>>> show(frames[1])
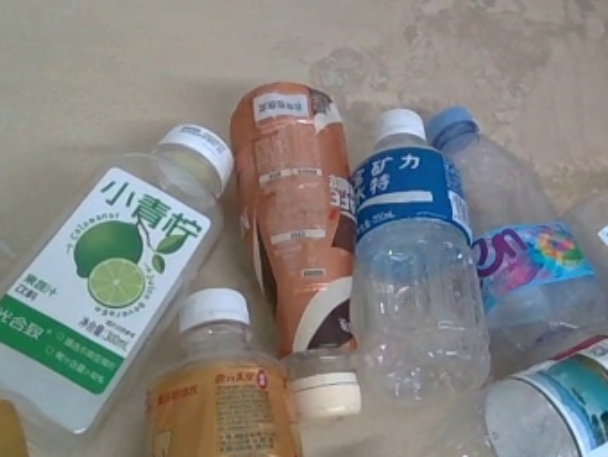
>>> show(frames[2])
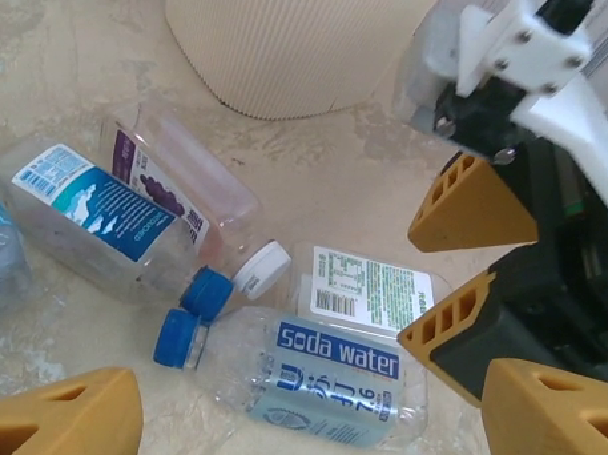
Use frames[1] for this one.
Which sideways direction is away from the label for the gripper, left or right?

Right

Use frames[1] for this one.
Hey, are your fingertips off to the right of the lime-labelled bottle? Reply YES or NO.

YES

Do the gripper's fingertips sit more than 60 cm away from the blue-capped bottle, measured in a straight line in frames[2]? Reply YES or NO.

NO

